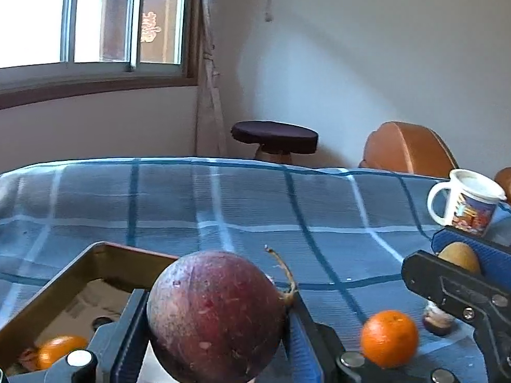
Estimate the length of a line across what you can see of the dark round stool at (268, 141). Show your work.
Actual span ≈ 58.6 cm
Edges: (232, 135), (316, 149)
Span in pixels = √((316 - 232)² + (149 - 135)²) = 85 px
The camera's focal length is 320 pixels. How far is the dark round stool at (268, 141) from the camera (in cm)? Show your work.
Depth = focal length · actual span / span in pixels = 320 · 58.6 / 85 = 220.6 cm
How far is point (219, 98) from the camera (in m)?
2.60
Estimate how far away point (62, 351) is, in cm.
16.1
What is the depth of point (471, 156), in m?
1.94
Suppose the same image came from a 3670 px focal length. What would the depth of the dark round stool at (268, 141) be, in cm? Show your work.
Depth = focal length · actual span / span in pixels = 3670 · 58.6 / 85 = 2530.1 cm
